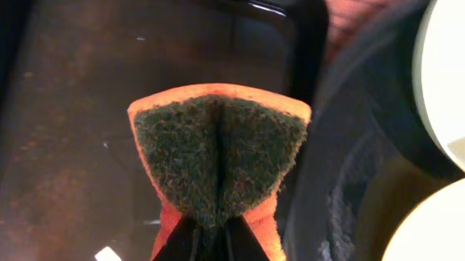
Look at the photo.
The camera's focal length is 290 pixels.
The Euclidean distance from the gripper fingertips to the rectangular black tray located at (102, 32) is 149 millimeters.
